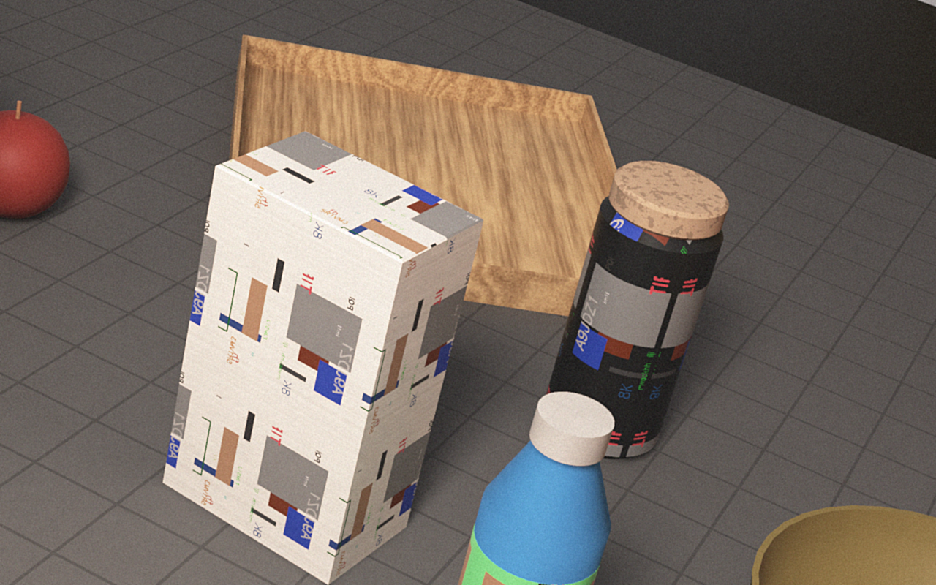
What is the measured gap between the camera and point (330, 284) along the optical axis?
73.1cm

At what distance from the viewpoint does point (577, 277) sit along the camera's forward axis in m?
1.09

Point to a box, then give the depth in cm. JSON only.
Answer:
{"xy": [316, 349], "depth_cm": 74.6}

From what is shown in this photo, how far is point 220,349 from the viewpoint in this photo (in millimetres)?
777

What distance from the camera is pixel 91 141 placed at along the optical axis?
111.2 cm

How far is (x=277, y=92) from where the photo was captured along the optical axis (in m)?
1.23

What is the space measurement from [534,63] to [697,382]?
0.45 meters

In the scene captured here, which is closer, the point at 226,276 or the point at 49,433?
the point at 226,276

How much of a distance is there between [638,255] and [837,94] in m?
3.54

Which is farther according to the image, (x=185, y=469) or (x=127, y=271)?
(x=127, y=271)

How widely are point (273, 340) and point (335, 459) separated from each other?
0.190ft

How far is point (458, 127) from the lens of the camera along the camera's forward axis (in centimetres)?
124.9

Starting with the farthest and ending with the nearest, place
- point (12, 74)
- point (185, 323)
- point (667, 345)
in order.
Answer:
point (12, 74)
point (185, 323)
point (667, 345)

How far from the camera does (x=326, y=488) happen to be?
0.77 m

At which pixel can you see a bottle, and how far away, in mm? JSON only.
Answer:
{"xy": [547, 502], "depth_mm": 664}

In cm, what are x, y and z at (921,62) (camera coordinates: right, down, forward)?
(119.1, -60.5, 463.1)

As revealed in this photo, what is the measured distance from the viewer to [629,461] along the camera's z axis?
3.047 feet

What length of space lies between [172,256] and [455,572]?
29.5 centimetres

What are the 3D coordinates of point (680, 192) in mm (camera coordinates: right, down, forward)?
(105, -49, 873)
